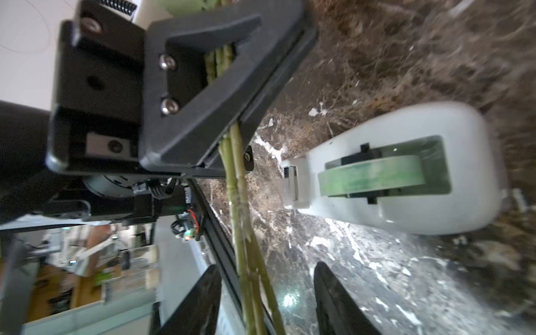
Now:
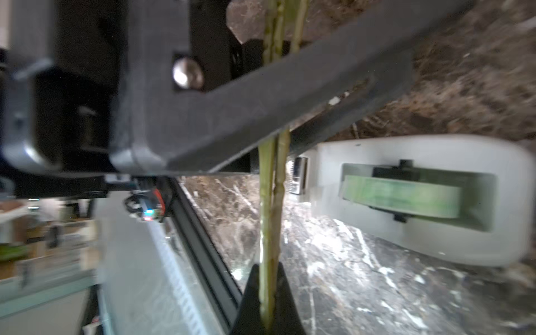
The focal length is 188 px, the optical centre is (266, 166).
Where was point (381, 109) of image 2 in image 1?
[349, 111]
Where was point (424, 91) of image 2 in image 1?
[382, 87]
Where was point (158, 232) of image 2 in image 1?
[196, 250]
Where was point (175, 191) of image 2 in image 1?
[207, 212]
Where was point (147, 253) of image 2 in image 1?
[190, 270]
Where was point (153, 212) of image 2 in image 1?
[191, 231]
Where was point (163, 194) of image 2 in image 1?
[197, 215]
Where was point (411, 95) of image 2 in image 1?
[372, 94]
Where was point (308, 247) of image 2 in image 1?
[307, 249]
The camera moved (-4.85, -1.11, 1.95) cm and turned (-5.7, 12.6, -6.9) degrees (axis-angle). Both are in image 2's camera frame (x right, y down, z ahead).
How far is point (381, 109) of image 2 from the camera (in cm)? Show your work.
Match in image 1: (349, 111)
Lens distortion: small
Without the rotation = (349, 111) rotated by (5.7, -12.6, 6.9) degrees = (312, 103)
Parallax in x = 312 - 381 = -69 px
Pixels from centre = 312 - 266 = 46 px
Depth = (focal length * move right - pixels from centre * move ahead) / parallax = (188 * (-4.85) - 46 * 1.95) / (-69) = (-911.8 - 89.7) / (-69) = -1001.5 / (-69) = 14.5 cm
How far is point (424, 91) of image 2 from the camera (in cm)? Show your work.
Match in image 1: (382, 87)
Lens distortion: small, but non-square pixels can throw off triangulation
Estimated depth ≈ 12.9 cm
